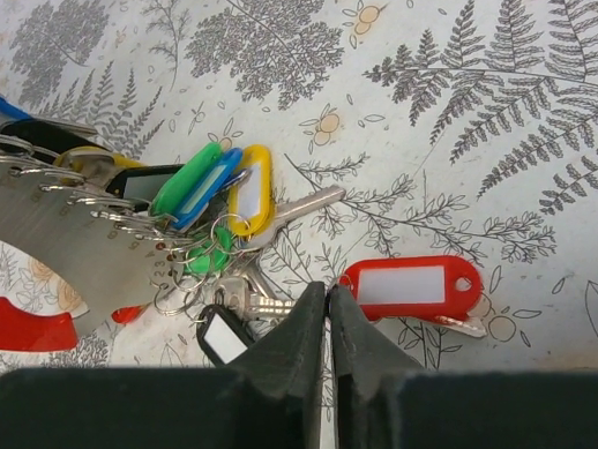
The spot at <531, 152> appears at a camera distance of 15.3 centimeters.
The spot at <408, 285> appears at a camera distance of 14.8 centimeters.
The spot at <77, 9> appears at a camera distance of 39.3 centimeters.
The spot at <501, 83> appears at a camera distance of 16.8 centimeters.
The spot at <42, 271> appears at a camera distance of 28.1 centimeters.
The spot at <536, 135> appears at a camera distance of 15.4 centimeters.
